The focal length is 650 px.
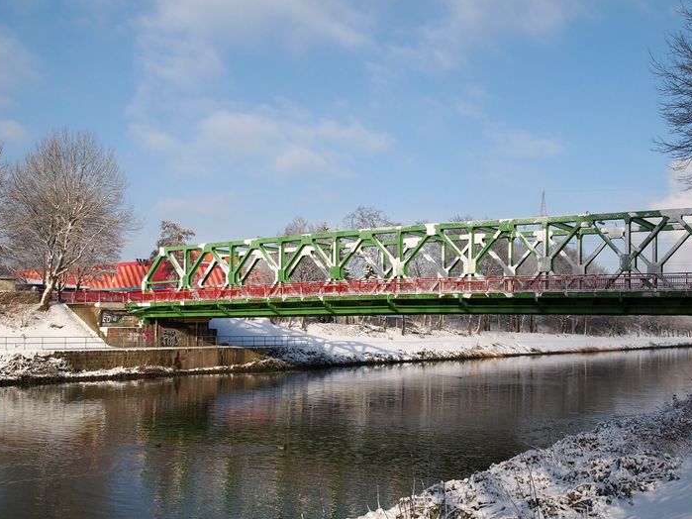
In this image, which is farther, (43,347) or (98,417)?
(43,347)

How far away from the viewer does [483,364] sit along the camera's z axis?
58.0m

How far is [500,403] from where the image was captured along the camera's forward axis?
1223 inches

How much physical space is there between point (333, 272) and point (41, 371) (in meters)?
18.5

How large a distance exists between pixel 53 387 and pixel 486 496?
31457 mm

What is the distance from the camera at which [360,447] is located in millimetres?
21147

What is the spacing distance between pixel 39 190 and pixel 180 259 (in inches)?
1175

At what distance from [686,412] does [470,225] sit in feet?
67.5

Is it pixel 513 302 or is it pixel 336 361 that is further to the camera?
pixel 336 361

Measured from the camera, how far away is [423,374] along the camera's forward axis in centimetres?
4753

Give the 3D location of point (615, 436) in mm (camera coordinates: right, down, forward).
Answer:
(6985, 4586, 16329)

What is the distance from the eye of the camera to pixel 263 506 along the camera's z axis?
14183 mm

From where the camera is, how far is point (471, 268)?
125 ft

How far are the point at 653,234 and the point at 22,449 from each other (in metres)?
30.2

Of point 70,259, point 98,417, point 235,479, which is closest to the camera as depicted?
point 235,479

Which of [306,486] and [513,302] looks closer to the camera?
[306,486]

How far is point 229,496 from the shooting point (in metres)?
15.1

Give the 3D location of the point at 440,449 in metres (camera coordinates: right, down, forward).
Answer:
(3.03, 6.12, 20.64)

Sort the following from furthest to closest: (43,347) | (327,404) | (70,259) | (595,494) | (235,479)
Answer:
(70,259), (43,347), (327,404), (235,479), (595,494)

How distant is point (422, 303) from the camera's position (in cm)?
3621

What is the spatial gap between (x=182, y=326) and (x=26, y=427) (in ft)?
92.5

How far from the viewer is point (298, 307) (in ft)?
139

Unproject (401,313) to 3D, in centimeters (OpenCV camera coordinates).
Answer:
(322, 313, 3748)
